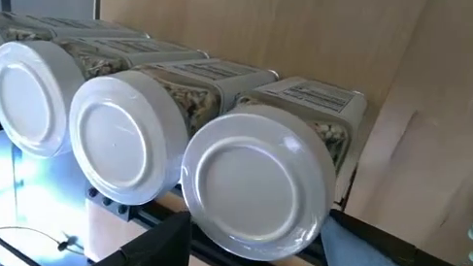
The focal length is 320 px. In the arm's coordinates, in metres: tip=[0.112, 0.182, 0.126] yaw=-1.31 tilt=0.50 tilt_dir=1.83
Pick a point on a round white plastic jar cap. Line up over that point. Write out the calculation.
Round white plastic jar cap: pixel (259, 174)
Where the gripper would land: (259, 223)
Error right in the picture ≈ 0.005 m
Error up in the picture ≈ 0.023 m
Picture right, in the arm's axes = (cos(yaw), sin(yaw)) = (cos(-1.31), sin(-1.31)) = (0.258, -0.966)
Picture up, in the arm's axes = (-sin(yaw), cos(yaw)) = (0.966, 0.258)
Move = error right × picture right + error up × picture up = 0.005 × (0.258, -0.966) + 0.023 × (0.966, 0.258) = (0.024, 0.001) m
New position = tip + move = (0.112, 0.182) + (0.024, 0.001) = (0.136, 0.183) m
Length of the move = √(0.024² + 0.001²) = 0.024 m
Lined up before the move (within 0.02 m)? 0.024 ≥ 0.02, so no
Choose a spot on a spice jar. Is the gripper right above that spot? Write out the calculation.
Spice jar: pixel (41, 69)
Where the gripper would land: (259, 223)
Error right in the picture ≈ -0.075 m
Error up in the picture ≈ 0.051 m
Picture right, in the arm's axes = (cos(yaw), sin(yaw)) = (cos(-1.31), sin(-1.31)) = (0.258, -0.966)
Picture up, in the arm's axes = (-sin(yaw), cos(yaw)) = (0.966, 0.258)
Move = error right × picture right + error up × picture up = -0.075 × (0.258, -0.966) + 0.051 × (0.966, 0.258) = (0.030, 0.086) m
New position = tip + move = (0.112, 0.182) + (0.030, 0.086) = (0.142, 0.268) m
Length of the move = √(0.030² + 0.086²) = 0.091 m
Lined up (within 0.02 m)? 0.091 ≥ 0.02, so no
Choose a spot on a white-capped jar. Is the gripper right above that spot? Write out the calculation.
White-capped jar: pixel (143, 107)
Where the gripper would land: (259, 223)
Error right in the picture ≈ -0.032 m
Error up in the picture ≈ 0.041 m
Picture right, in the arm's axes = (cos(yaw), sin(yaw)) = (cos(-1.31), sin(-1.31)) = (0.258, -0.966)
Picture up, in the arm's axes = (-sin(yaw), cos(yaw)) = (0.966, 0.258)
Move = error right × picture right + error up × picture up = -0.032 × (0.258, -0.966) + 0.041 × (0.966, 0.258) = (0.031, 0.041) m
New position = tip + move = (0.112, 0.182) + (0.031, 0.041) = (0.143, 0.223) m
Length of the move = √(0.031² + 0.041²) = 0.051 m
Lined up (within 0.02 m)? 0.051 ≥ 0.02, so no
